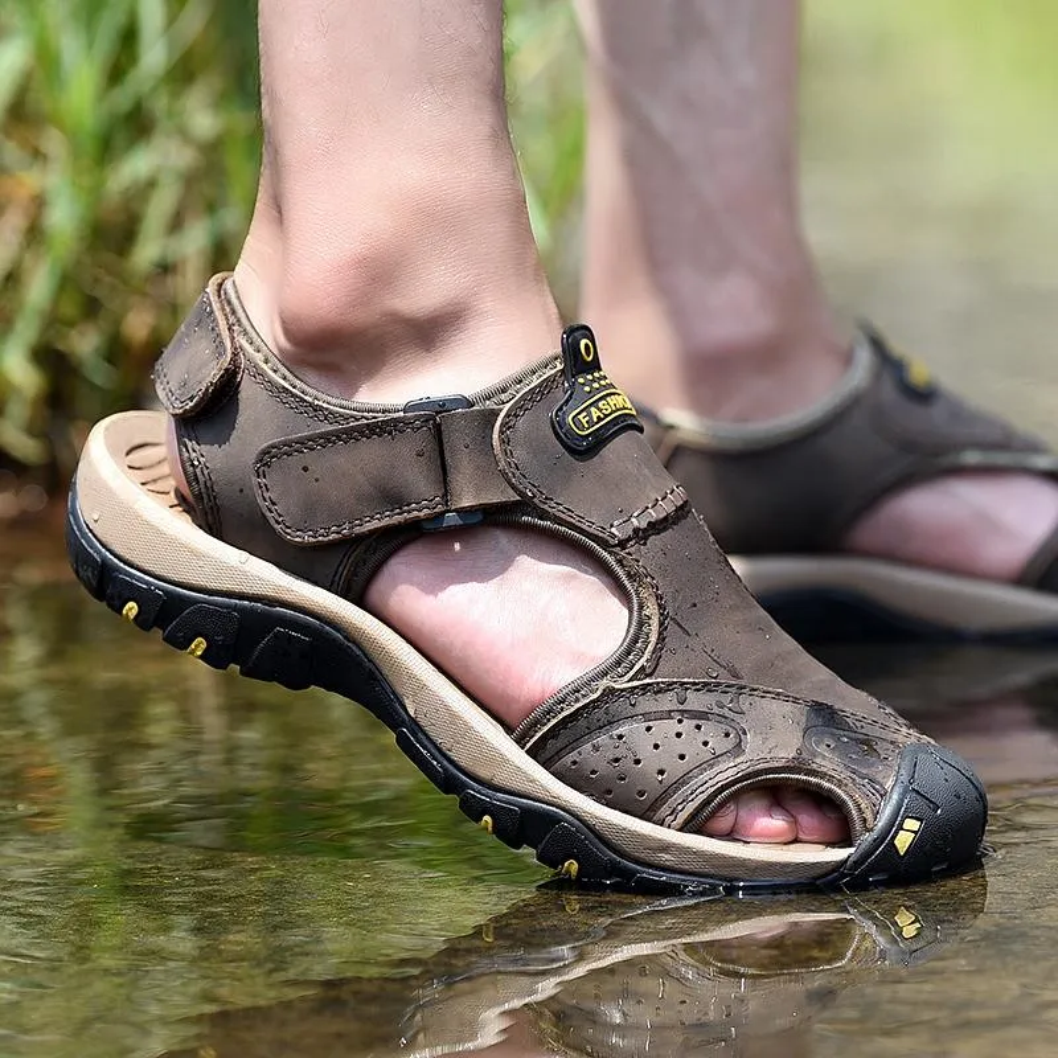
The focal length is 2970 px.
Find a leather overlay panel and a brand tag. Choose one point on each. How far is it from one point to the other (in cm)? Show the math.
Leather overlay panel: at (710, 746), depth ≈ 83.6 cm
Brand tag: at (589, 397), depth ≈ 86.9 cm
Offset in the image plane ≈ 10.5 cm
Depth offset = 86.9 − 83.6 = 3.3 cm
Total distance = √(offset in the image plane² + depth offset²) = √(10.5² + 3.3²) = 11.0 cm
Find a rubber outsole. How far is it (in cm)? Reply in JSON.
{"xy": [489, 808], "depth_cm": 84.2}
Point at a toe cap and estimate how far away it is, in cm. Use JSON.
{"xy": [922, 821], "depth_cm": 81.5}
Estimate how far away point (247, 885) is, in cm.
83.2
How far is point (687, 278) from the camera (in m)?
1.144
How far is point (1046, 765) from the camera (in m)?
0.932
